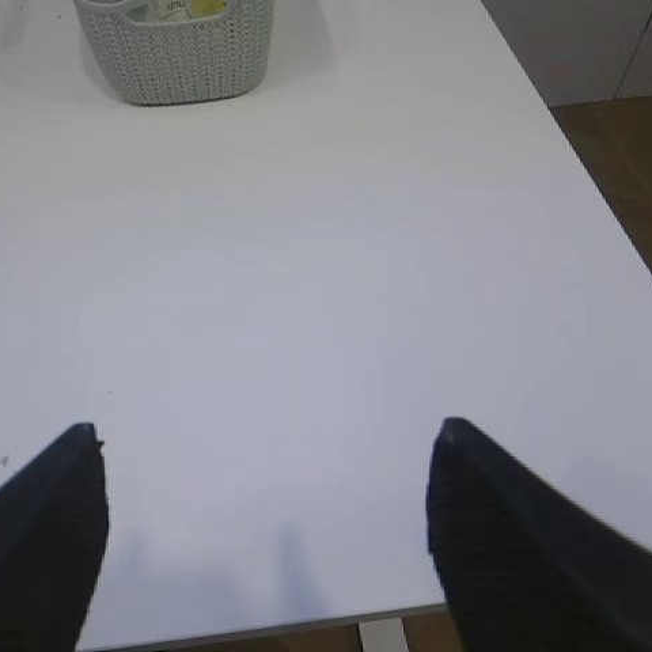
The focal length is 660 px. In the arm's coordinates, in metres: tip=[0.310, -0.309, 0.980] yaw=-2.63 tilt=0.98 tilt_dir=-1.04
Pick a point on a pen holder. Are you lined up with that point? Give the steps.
Pen holder: at (200, 60)
Spot straight below the gripper: (274, 602)
Offset right in the picture ≈ -0.045 m
Offset up in the picture ≈ 0.373 m
Picture right, in the arm's axes = (cos(yaw), sin(yaw)) = (cos(-2.63), sin(-2.63)) = (-0.872, -0.490)
Picture up, in the arm's axes = (-sin(yaw), cos(yaw)) = (0.490, -0.872)
Move = offset right * picture right + offset up * picture up = -0.045 * (-0.872, -0.490) + 0.373 * (0.490, -0.872) = (0.222, -0.303) m
Goal = tip + move = (0.310, -0.309) + (0.222, -0.303) = (0.532, -0.612) m
Length of the move = sqrt(0.222^2 + (-0.303)^2) = 0.376 m
Lined up (within 0.02 m)? 0.376 >= 0.02, so no
